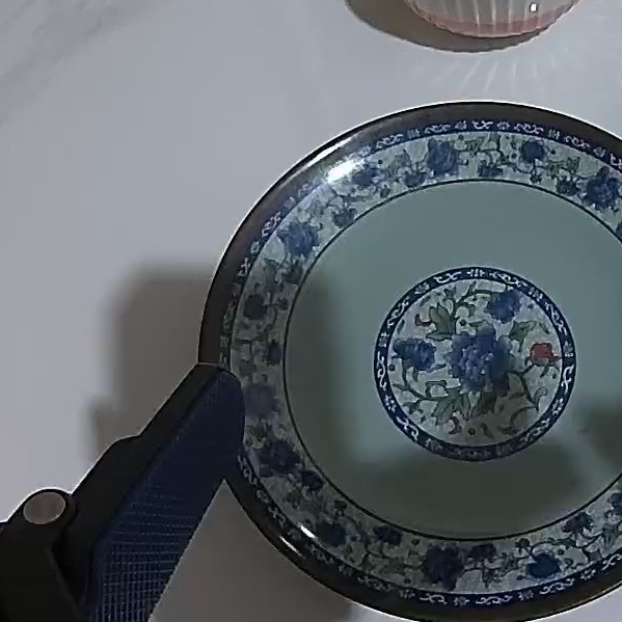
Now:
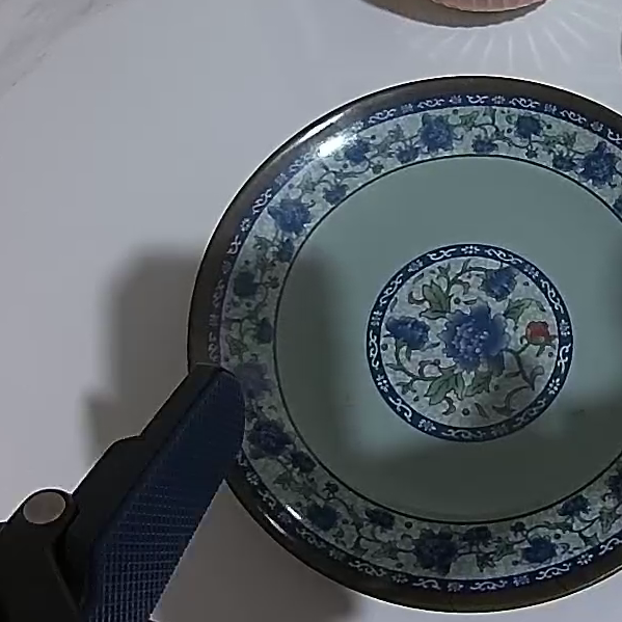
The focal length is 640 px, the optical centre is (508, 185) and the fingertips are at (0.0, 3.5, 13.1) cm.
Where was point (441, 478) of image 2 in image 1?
[447, 495]
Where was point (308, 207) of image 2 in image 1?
[317, 230]
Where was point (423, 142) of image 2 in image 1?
[429, 167]
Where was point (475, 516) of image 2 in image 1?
[480, 533]
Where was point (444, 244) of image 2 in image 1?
[450, 267]
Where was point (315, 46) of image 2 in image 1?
[318, 70]
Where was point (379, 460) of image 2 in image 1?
[386, 477]
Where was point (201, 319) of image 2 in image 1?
[212, 341]
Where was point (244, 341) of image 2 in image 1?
[254, 362]
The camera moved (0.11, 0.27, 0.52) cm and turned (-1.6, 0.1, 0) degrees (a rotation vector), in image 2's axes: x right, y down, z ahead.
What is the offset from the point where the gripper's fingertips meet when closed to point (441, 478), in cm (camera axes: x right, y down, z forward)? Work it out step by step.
In image 1: (447, 495)
Lens distortion: too large to triangulate
Depth: about 19.4 cm
Right of the camera: about -2.2 cm
Down from the camera: about 9.6 cm
Offset = (right, down, depth) - fingertips = (-2.2, 9.6, 19.4) - (0.0, 3.5, 13.1) = (-2.2, 6.1, 6.3) cm
Would closing now pinch that exact spot? no
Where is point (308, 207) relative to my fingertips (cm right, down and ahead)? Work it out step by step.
In image 1: (317, 230)
Lens distortion: small
Corrected for the turn = (317, 230) rotated by (1.6, -0.1, 0) degrees = (316, 212)
Disparity in x = 316 - 308 = 8 px, too small to triangulate
Depth: about 24.0 cm
Right of the camera: about -7.7 cm
Down from the camera: about 0.9 cm
Offset = (right, down, depth) - fingertips = (-7.7, 0.9, 24.0) - (0.0, 3.5, 13.1) = (-7.7, -2.6, 10.9) cm
Would closing now pinch that exact spot? no
